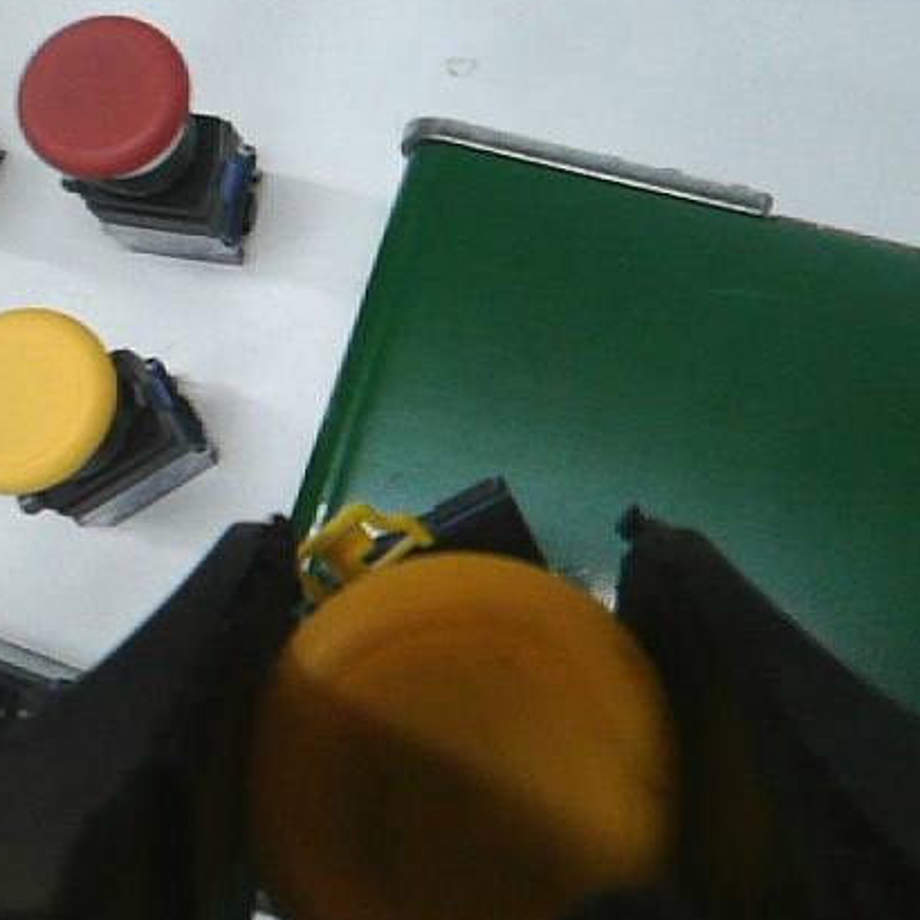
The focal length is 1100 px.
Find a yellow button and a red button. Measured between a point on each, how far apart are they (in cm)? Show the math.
Yellow button: pixel (25, 387), depth: about 22.4 cm
Red button: pixel (106, 84), depth: about 24.1 cm
Difference across the image: about 6.6 cm
Depth difference = 24.1 - 22.4 = 1.7 cm
Distance = sqrt(difference across the image^2 + depth difference^2) = sqrt(6.6^2 + 1.7^2) = 6.8 cm
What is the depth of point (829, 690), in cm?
8.7
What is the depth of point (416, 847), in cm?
9.7
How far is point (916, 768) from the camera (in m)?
0.07
